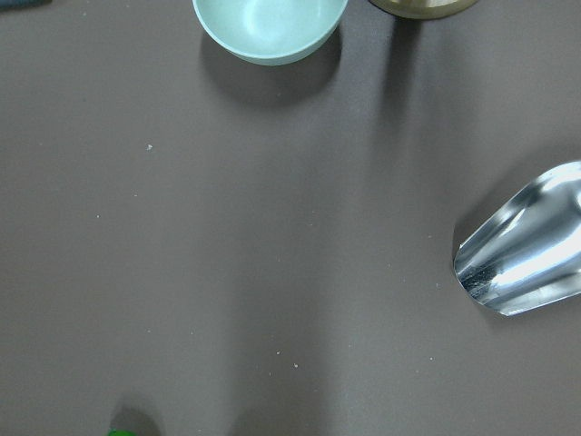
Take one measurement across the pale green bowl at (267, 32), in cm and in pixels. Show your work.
Physical size ≈ 10.2 cm
Opposite edges: (208, 32), (331, 32)
Size in the image = 331 − 208 = 123 px
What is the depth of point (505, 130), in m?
0.37
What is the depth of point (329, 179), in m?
0.39
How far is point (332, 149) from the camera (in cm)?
38.6
